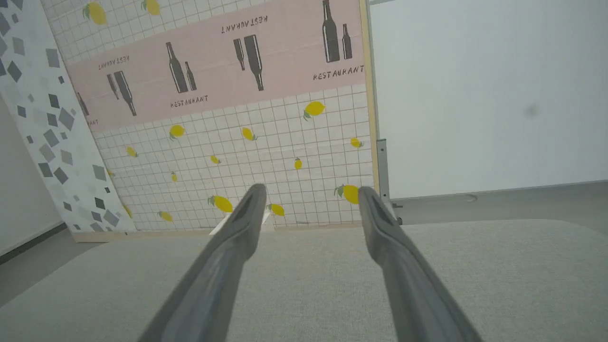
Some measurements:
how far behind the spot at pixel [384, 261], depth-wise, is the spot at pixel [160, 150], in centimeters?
97.7cm
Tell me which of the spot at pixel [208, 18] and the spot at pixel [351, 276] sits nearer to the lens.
the spot at pixel [351, 276]
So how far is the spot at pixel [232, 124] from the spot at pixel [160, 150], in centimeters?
38.7cm
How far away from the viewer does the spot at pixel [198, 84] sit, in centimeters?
91.3cm
